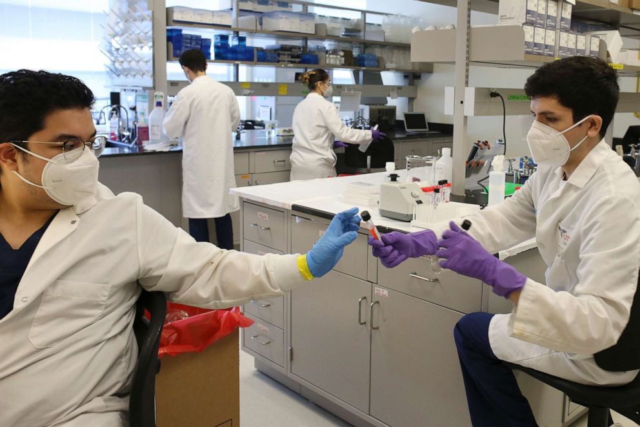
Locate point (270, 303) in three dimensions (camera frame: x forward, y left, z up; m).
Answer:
(2.67, 0.22, -0.41)

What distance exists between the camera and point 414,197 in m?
2.12

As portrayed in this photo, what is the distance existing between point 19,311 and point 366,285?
1.30 m

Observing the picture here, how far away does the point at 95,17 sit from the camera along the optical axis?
5.41 metres

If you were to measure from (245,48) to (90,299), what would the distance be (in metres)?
4.30

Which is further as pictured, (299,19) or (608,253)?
(299,19)

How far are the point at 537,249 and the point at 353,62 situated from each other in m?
4.41

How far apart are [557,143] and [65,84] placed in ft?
4.09

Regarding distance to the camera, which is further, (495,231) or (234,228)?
(234,228)

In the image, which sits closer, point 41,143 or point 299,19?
point 41,143

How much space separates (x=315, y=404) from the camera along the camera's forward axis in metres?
2.57

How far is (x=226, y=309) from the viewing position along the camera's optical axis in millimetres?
1964

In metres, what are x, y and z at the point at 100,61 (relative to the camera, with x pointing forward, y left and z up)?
(5.50, 2.06, 1.42)

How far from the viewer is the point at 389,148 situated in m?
4.75

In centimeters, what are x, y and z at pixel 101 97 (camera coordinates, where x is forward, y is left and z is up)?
(556, 207, 110)

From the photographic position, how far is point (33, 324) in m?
1.21

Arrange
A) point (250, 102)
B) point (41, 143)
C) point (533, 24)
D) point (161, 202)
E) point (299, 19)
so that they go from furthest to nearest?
point (250, 102)
point (299, 19)
point (161, 202)
point (533, 24)
point (41, 143)

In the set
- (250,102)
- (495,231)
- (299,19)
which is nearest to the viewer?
(495,231)

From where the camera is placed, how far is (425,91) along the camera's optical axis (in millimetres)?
6840

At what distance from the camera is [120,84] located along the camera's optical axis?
5098 millimetres

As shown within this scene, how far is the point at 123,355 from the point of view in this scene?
52.5 inches

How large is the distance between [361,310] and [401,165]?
3477 millimetres

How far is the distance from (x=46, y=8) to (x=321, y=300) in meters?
4.24
